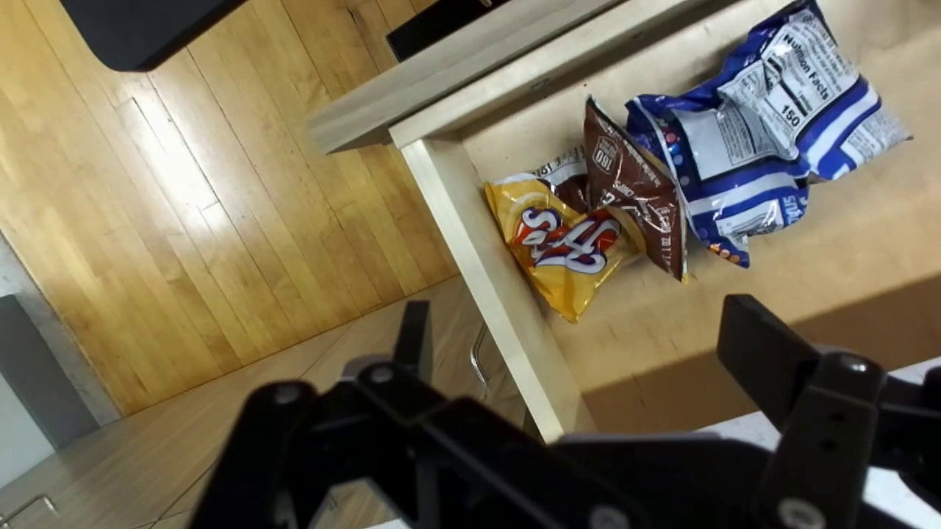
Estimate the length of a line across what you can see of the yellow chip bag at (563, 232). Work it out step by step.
Real size ≈ 8.6 cm
Endpoints: (528, 173), (597, 287)
Size in the image = √((597 - 528)² + (287 - 173)²) = 133 px
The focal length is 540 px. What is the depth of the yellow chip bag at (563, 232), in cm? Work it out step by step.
Distance = focal length · real size / size in the image = 540 · 8.6 / 133 = 34.9 cm
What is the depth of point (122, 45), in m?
0.308
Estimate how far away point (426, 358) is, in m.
0.138
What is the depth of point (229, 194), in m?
1.243
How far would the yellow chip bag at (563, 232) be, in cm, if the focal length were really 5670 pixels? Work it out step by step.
Distance = focal length · real size / size in the image = 5670 · 8.6 / 133 = 366.6 cm
